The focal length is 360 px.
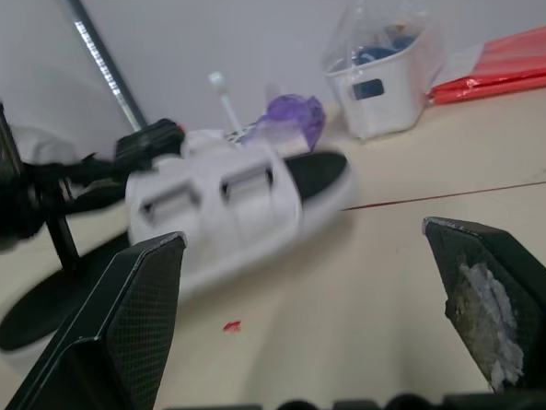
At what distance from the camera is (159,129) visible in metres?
0.670

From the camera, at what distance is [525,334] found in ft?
0.197

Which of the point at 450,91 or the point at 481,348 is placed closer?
the point at 481,348

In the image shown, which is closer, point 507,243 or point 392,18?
point 507,243

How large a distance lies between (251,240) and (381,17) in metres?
0.350

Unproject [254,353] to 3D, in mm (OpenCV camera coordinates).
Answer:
(-11, 87, 207)

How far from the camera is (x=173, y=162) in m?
0.239

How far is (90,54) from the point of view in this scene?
3.197 ft

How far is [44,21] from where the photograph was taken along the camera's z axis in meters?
0.964

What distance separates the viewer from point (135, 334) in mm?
68

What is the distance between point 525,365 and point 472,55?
1.781 ft

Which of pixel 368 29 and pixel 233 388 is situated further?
pixel 368 29

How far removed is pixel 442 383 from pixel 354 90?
13.36 inches

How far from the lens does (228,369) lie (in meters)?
0.204

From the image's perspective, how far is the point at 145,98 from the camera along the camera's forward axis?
1.040 meters

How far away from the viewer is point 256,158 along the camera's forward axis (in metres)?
0.227

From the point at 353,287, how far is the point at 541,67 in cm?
34.4

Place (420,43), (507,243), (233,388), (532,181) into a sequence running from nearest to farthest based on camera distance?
(507,243)
(233,388)
(532,181)
(420,43)

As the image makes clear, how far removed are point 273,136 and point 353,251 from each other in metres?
0.269

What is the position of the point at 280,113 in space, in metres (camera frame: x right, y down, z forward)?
(0.010, -0.122, 0.488)

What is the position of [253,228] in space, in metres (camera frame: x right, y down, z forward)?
(-0.012, 0.015, 0.225)

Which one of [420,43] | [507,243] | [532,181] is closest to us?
[507,243]

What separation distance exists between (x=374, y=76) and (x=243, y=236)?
0.889ft
